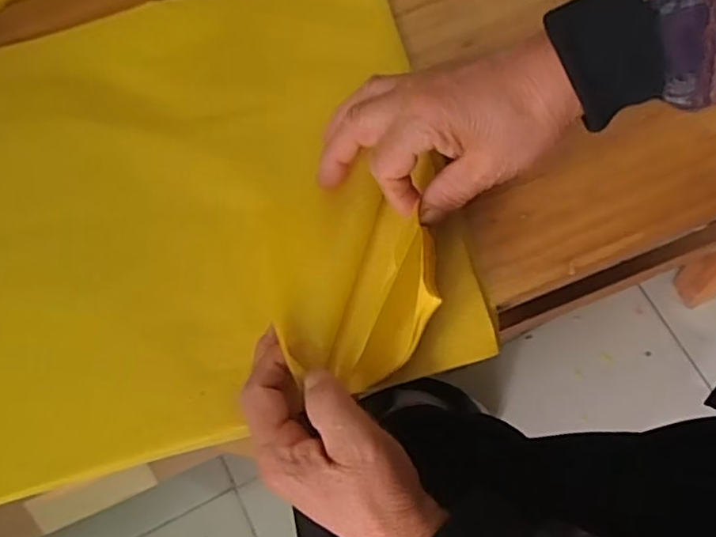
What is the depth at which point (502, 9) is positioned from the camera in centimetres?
43.0

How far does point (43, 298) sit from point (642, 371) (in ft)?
2.19

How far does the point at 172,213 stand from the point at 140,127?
0.221 ft

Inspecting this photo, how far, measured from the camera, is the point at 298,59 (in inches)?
17.17

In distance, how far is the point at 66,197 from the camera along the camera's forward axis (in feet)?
1.39

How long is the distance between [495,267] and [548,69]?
4.45 inches

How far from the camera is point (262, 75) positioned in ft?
1.42

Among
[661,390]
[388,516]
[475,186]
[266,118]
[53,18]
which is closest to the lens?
[388,516]

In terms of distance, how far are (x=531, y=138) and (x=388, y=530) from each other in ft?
0.67

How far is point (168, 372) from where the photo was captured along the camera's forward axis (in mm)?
363

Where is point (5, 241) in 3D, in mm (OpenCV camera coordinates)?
(-212, -13, 421)

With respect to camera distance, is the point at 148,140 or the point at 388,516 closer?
the point at 388,516

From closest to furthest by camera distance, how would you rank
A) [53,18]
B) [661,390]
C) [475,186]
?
[475,186], [53,18], [661,390]

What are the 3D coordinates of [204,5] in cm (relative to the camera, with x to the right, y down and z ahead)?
(-9.7, -17.2, 45.4)

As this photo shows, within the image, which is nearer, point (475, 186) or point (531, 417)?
point (475, 186)

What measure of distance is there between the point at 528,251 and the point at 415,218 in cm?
7.1

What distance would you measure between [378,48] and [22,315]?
27.6 cm

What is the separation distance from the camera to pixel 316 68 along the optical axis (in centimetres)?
43.2

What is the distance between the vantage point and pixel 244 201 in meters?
0.39

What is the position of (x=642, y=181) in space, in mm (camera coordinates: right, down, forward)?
(173, -52, 363)

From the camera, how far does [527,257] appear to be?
360 millimetres

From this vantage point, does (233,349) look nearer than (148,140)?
Yes

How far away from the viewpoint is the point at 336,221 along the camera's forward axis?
0.37 meters
